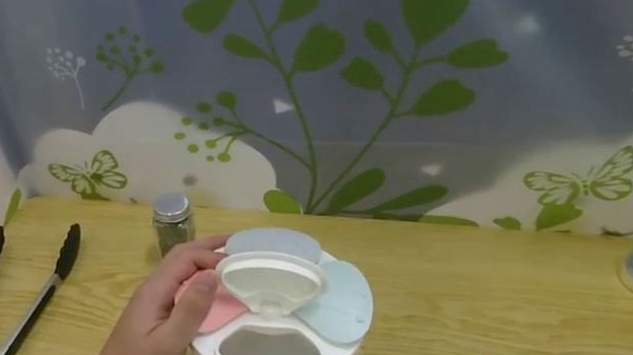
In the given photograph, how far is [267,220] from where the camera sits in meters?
0.702

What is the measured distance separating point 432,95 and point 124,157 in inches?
15.16

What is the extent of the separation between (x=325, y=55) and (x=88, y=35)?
0.263 m

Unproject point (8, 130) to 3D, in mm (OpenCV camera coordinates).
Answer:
(-418, -69, 630)

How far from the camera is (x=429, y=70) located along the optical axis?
1.803 feet

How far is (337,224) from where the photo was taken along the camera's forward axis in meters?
0.716

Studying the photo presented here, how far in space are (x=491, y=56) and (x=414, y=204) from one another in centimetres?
24.4

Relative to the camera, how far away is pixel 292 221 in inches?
28.13

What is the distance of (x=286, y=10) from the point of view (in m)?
0.512

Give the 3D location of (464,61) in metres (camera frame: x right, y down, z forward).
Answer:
(0.143, -0.129, 0.543)

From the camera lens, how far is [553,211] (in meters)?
0.705

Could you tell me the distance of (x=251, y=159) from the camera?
0.654 m

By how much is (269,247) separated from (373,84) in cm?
25.1

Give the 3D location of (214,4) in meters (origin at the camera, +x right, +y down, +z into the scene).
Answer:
(-0.103, -0.198, 0.506)

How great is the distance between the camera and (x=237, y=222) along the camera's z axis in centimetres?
69.5

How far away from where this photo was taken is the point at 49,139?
0.631m
